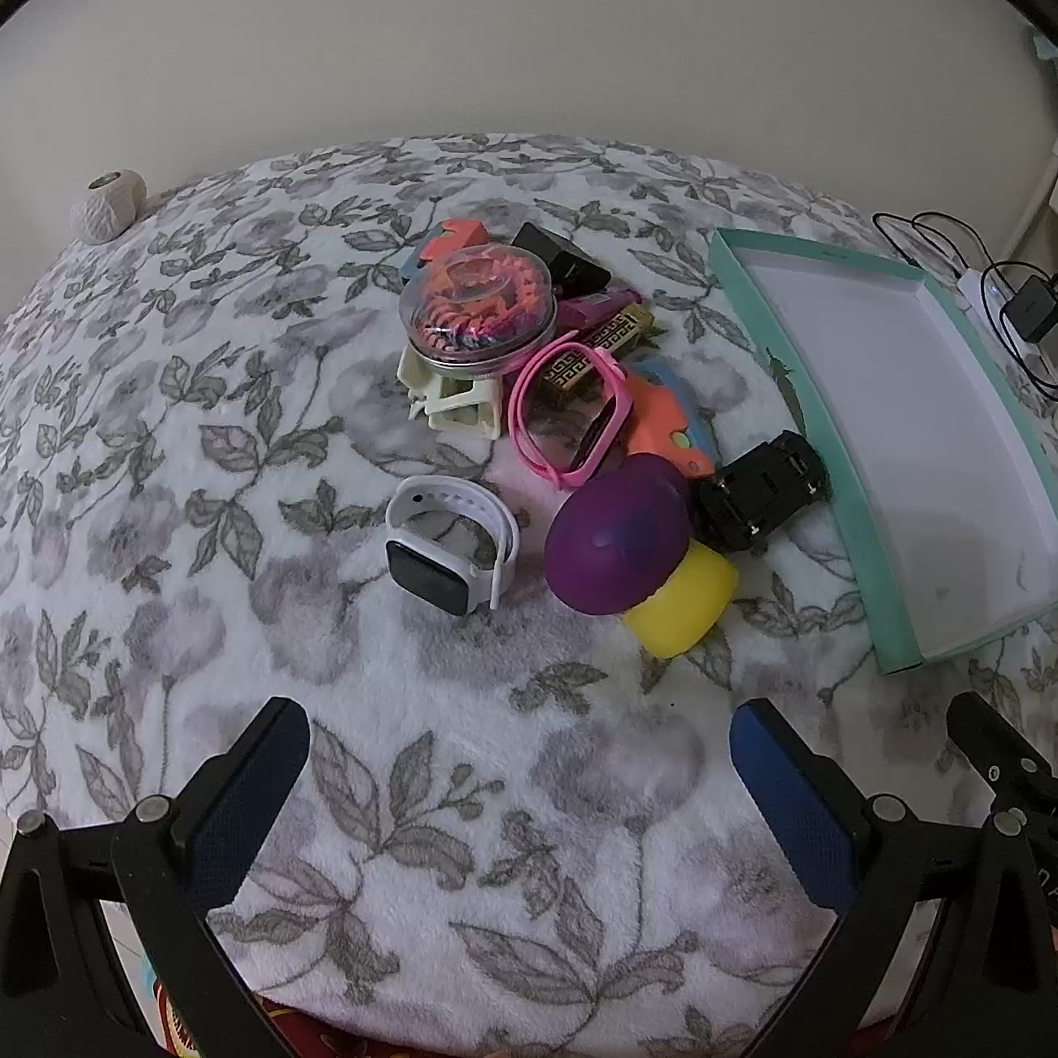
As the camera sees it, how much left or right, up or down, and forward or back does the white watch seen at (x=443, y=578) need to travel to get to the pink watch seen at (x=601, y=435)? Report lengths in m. Right: 0.063 m, up: 0.060 m and forward: 0.027 m.
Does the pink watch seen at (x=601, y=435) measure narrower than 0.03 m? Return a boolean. False
